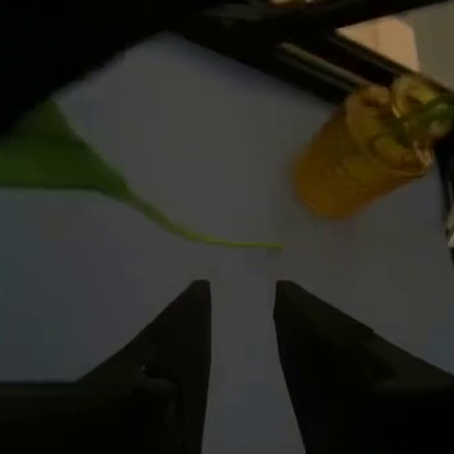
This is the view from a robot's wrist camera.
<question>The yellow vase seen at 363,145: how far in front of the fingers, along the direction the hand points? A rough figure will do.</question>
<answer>roughly 16 centimeters</answer>
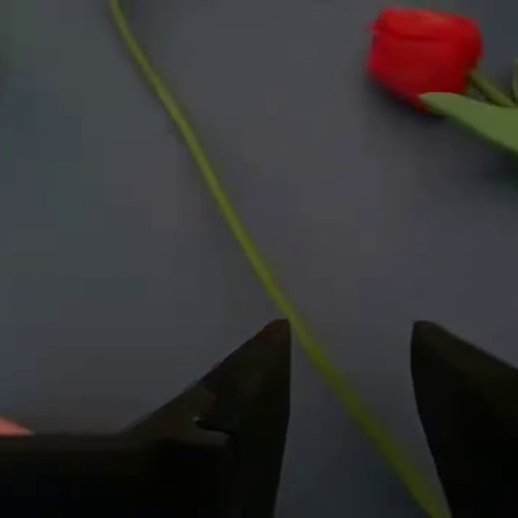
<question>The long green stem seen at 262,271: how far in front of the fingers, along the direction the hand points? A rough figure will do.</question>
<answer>roughly 4 centimeters</answer>
